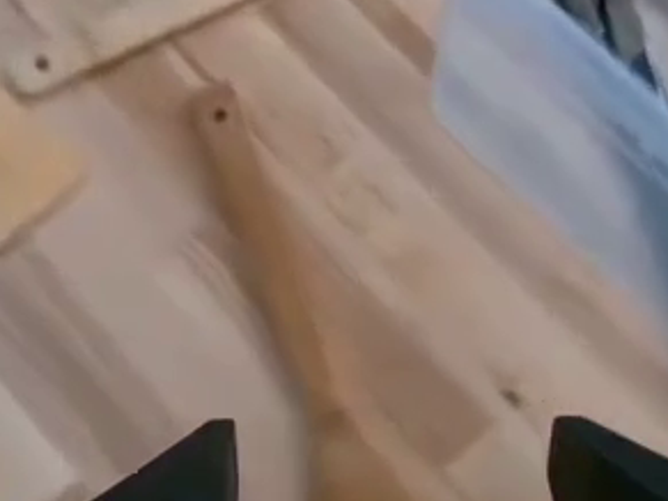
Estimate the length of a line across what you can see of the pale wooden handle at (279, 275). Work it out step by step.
True span: about 18.0 cm
Edge pixels: (209, 88), (331, 415)
Apparent span = sqrt((331 - 209)^2 + (415 - 88)^2) = 349 px
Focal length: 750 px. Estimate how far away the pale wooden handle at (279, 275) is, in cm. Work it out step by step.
Depth = focal length * true span / apparent span = 750 * 18.0 / 349 = 38.7 cm
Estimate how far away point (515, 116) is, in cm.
35.1
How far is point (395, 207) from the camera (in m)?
0.385
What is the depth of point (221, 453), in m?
0.093
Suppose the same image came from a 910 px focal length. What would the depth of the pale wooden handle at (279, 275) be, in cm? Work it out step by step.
Depth = focal length * true span / apparent span = 910 * 18.0 / 349 = 46.9 cm
